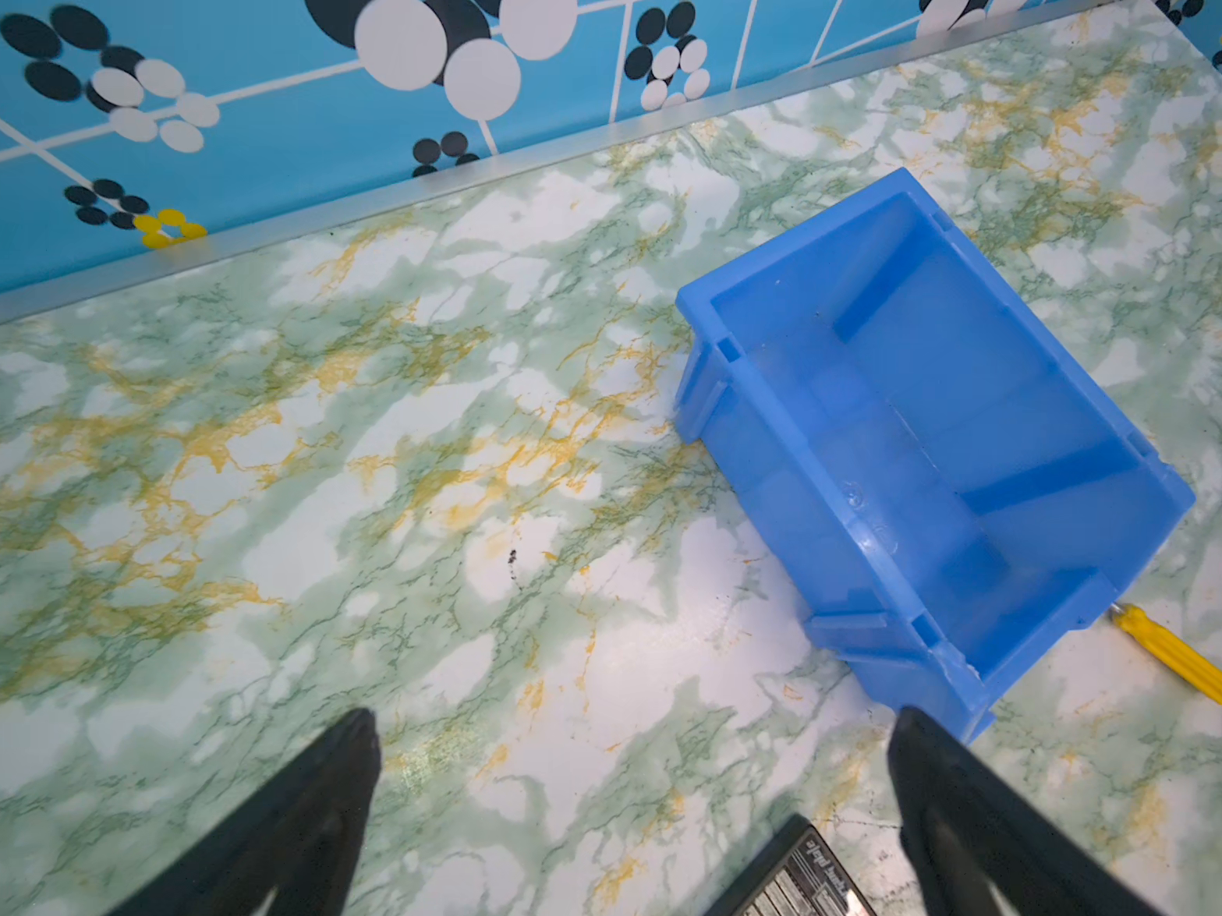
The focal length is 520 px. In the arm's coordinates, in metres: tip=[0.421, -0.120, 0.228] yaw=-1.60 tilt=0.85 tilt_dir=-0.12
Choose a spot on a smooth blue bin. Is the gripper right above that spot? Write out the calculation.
Smooth blue bin: at (959, 498)
Going straight down, the gripper lands at: (574, 694)
Error right in the picture ≈ 0.250 m
Error up in the picture ≈ 0.107 m
Picture right, in the arm's axes = (cos(yaw), sin(yaw)) = (cos(-1.60), sin(-1.60)) = (-0.029, -1.000)
Picture up, in the arm's axes = (-sin(yaw), cos(yaw)) = (1.000, -0.029)
Move = error right * picture right + error up * picture up = 0.250 * (-0.029, -1.000) + 0.107 * (1.000, -0.029) = (0.100, -0.253) m
Goal = tip + move = (0.421, -0.120) + (0.100, -0.253) = (0.521, -0.373) m
Distance to move = sqrt(0.100^2 + (-0.253)^2) = 0.272 m
Lined up (within 0.02 m)? 0.272 >= 0.02, so no
